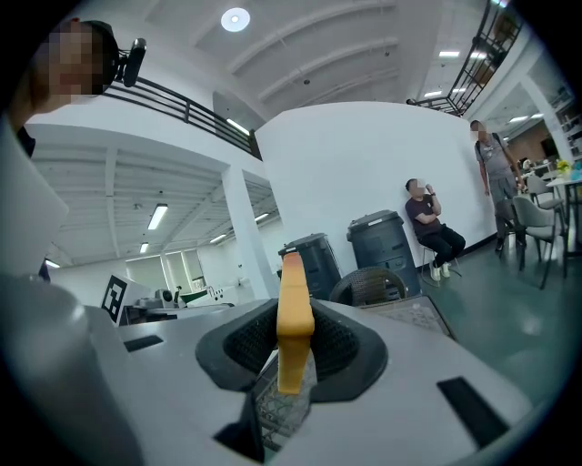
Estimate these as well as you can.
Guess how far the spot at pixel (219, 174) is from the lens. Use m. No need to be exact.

2.17 m

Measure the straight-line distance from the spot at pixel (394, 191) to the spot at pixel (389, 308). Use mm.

1842 mm

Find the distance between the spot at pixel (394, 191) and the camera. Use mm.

1681 mm

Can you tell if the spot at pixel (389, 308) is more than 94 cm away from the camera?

no

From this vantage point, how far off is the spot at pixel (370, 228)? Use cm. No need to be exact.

121 cm

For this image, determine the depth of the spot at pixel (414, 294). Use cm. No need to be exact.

102 cm

